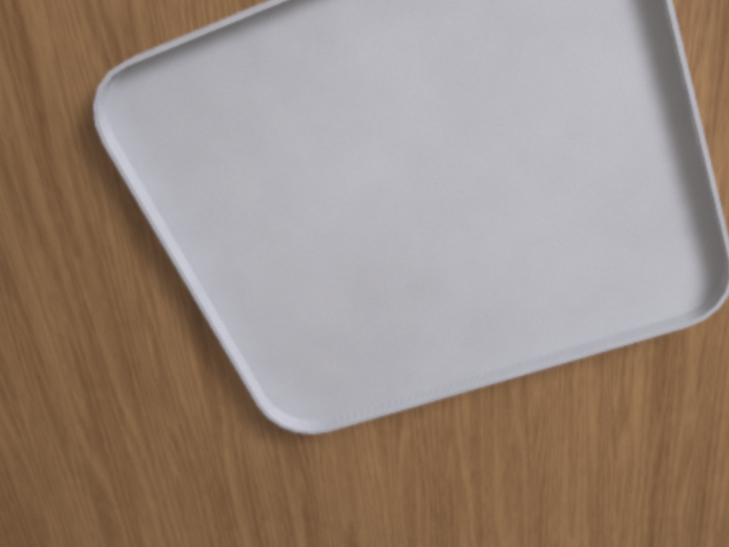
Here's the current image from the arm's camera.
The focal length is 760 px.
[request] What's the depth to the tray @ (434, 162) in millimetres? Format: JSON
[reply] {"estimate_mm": 329}
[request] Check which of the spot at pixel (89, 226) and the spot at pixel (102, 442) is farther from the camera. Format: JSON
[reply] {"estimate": "spot at pixel (102, 442)"}
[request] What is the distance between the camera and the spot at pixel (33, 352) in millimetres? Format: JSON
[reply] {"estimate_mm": 403}
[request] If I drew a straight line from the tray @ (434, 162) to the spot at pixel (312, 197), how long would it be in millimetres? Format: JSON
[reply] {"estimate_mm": 57}
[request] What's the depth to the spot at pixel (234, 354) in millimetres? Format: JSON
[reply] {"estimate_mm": 381}
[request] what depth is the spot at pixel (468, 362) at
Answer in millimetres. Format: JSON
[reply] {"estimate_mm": 377}
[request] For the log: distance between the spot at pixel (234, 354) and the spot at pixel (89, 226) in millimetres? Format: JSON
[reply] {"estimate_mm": 90}
